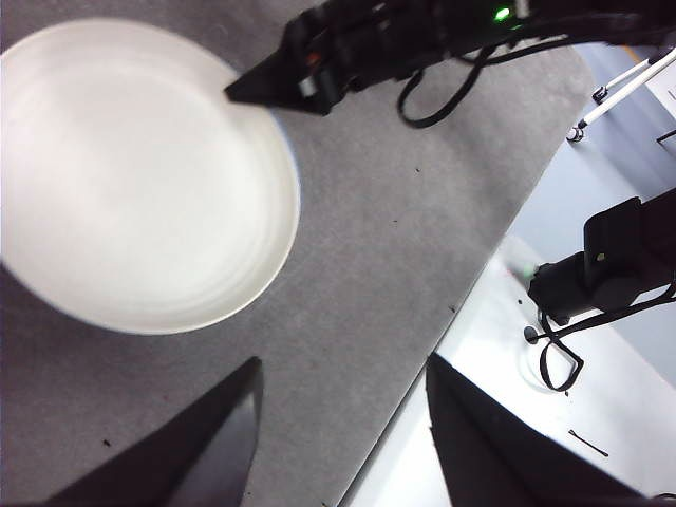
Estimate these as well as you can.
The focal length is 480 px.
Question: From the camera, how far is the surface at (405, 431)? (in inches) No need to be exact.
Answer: 16 in

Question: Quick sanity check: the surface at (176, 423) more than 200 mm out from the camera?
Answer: no

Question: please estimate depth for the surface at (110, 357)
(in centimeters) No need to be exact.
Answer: 32 cm

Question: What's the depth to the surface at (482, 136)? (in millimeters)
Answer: 617 mm

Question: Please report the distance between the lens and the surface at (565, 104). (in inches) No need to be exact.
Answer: 30 in

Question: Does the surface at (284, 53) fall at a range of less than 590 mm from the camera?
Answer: yes

